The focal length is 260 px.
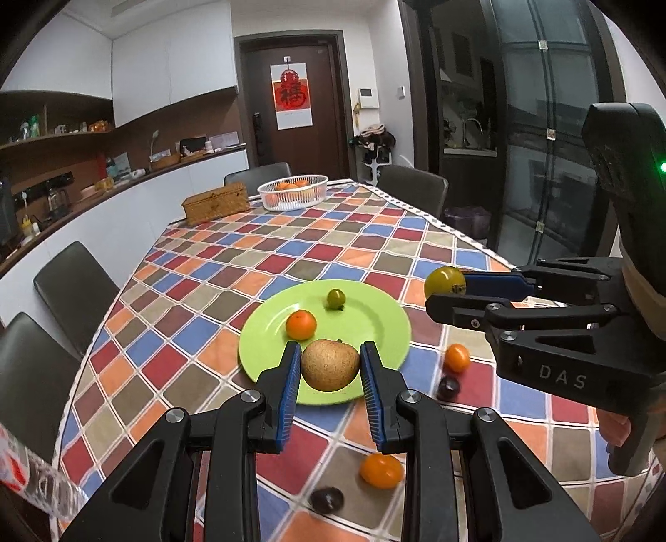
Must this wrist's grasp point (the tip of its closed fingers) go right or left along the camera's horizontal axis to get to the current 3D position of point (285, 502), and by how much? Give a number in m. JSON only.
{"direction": "left", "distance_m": 0.040}

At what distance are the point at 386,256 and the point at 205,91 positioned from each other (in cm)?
185.8

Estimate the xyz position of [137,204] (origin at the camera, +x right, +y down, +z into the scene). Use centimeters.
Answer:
(-141.4, -57.8, 141.7)

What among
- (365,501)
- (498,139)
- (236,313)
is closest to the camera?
(365,501)

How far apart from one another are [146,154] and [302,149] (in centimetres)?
147.5

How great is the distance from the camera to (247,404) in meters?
0.070

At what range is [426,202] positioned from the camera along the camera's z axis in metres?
0.716

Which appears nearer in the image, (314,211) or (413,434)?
(413,434)

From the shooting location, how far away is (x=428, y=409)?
0.066 m

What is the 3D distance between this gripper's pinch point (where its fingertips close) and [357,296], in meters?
0.258

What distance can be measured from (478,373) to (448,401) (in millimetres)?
59

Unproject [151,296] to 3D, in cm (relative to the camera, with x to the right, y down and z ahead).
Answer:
(-40.5, 3.0, 47.7)

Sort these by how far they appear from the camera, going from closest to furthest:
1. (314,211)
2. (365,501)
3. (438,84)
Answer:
1. (365,501)
2. (314,211)
3. (438,84)

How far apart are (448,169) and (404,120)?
1.861 ft

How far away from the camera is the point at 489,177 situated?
6.802ft

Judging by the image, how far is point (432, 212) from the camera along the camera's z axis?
27.15 inches

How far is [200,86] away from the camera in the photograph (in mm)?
1268

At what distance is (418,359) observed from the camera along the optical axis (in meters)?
0.293

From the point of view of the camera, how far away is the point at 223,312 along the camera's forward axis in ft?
1.333

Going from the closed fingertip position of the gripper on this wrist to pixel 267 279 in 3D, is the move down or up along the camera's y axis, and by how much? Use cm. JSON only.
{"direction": "up", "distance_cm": 4.3}

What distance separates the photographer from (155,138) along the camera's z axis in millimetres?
1540

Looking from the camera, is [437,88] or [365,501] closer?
[365,501]

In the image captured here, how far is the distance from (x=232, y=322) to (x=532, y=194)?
58.79 inches

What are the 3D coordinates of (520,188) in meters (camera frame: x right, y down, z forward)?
(1.060, -0.528, 1.066)

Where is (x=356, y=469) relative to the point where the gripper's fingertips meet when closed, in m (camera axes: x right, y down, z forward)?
(0.024, 0.136, 0.060)

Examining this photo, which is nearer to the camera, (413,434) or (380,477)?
(413,434)

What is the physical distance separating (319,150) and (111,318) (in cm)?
234.3
